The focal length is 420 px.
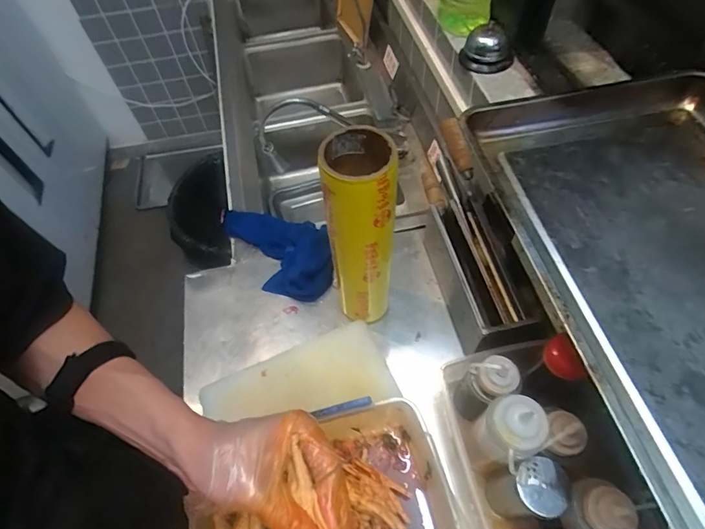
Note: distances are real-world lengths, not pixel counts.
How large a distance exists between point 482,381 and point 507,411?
78 mm

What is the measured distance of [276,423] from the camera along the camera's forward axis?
35.6cm

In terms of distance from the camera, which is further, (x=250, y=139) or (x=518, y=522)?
(x=250, y=139)

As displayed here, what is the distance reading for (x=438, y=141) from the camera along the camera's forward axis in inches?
34.63

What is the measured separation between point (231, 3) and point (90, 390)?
152.1cm

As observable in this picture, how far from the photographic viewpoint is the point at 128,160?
6.444ft

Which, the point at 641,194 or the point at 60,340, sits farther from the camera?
the point at 641,194

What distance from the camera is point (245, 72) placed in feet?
4.168

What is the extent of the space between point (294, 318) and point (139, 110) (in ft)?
5.349

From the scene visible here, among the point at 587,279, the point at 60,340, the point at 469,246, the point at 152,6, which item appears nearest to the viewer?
the point at 60,340

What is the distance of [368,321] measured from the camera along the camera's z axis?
0.734m

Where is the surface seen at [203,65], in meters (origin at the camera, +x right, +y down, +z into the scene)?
(-0.595, -0.794, 1.665)

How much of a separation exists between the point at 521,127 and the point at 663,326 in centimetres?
31.8

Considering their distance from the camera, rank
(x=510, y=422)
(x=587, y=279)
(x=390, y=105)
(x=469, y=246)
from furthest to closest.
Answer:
(x=390, y=105) > (x=469, y=246) > (x=587, y=279) > (x=510, y=422)

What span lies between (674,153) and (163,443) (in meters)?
0.713

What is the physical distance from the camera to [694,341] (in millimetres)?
441

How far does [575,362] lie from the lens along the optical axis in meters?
0.511

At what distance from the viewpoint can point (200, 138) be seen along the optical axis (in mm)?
1934

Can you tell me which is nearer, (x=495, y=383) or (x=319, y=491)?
(x=319, y=491)

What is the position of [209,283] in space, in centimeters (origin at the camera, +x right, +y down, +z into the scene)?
(-27.5, 3.7, 80.1)

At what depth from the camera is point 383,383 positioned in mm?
676

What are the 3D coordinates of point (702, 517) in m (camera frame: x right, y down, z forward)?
(0.297, 0.214, 0.354)

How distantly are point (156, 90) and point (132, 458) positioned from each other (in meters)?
1.805
